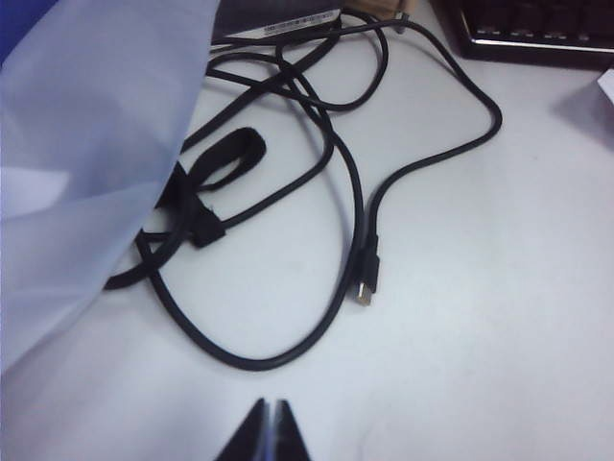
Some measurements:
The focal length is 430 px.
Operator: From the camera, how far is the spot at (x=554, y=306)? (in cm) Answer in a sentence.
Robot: Seen from the camera, the spot at (x=554, y=306) lies at a depth of 19.2cm.
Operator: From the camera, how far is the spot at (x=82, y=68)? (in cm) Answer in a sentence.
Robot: Seen from the camera, the spot at (x=82, y=68) lies at a depth of 20.7cm.
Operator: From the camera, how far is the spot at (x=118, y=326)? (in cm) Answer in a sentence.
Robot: Seen from the camera, the spot at (x=118, y=326) lies at a depth of 17.0cm.
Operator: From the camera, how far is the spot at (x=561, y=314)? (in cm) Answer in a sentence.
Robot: Seen from the camera, the spot at (x=561, y=314) lies at a depth of 18.9cm.
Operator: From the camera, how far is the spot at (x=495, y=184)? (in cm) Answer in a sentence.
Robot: Seen from the camera, the spot at (x=495, y=184) lies at a depth of 23.4cm.
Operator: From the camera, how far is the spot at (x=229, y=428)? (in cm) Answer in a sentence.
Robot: Seen from the camera, the spot at (x=229, y=428) lies at a depth of 15.1cm.
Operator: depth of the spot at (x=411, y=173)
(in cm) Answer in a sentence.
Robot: In this image, the depth of the spot at (x=411, y=173) is roughly 23.5cm.
